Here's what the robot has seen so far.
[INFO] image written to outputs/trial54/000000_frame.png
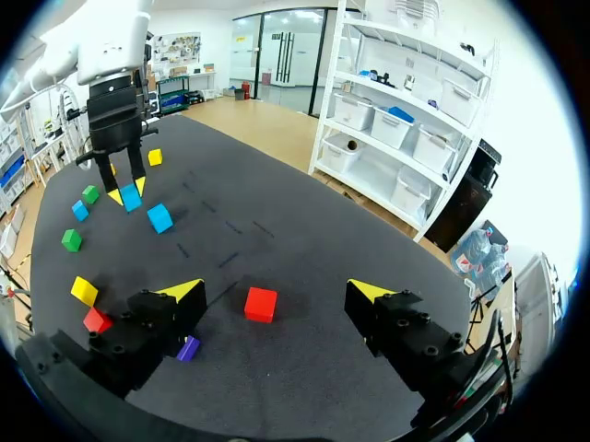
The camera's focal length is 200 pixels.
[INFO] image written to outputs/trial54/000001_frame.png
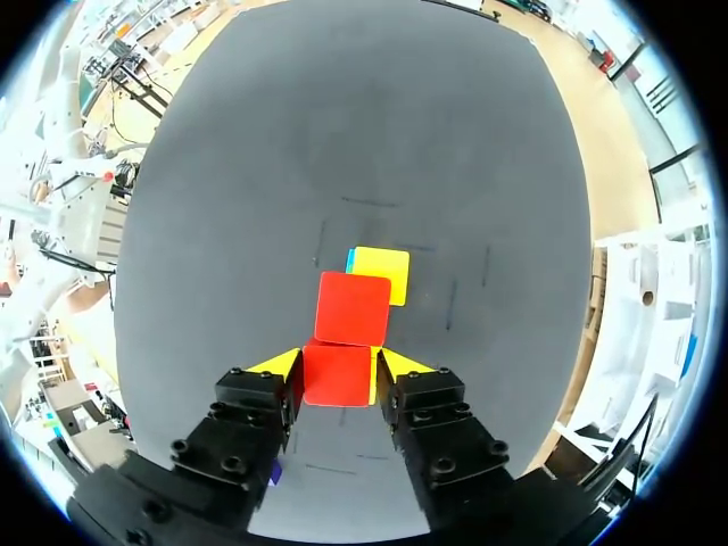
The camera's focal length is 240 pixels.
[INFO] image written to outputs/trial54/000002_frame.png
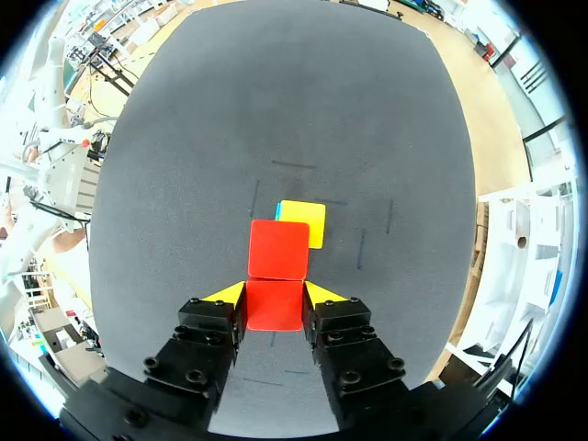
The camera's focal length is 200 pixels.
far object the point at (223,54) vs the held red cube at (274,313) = point at (223,54)
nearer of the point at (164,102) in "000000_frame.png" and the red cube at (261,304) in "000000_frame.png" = red cube at (261,304) in "000000_frame.png"
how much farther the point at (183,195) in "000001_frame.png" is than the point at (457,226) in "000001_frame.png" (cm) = 3.3
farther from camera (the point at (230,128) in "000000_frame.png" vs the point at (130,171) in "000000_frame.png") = point at (230,128) in "000000_frame.png"
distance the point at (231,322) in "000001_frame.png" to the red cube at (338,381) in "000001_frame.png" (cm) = 17.4
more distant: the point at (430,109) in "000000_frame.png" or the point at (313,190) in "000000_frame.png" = point at (430,109) in "000000_frame.png"
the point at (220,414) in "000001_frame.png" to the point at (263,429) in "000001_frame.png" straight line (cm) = 1.7
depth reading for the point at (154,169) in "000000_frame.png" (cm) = 38.7
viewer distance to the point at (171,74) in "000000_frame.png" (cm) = 227.8
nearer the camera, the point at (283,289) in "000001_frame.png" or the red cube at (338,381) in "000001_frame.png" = red cube at (338,381) in "000001_frame.png"
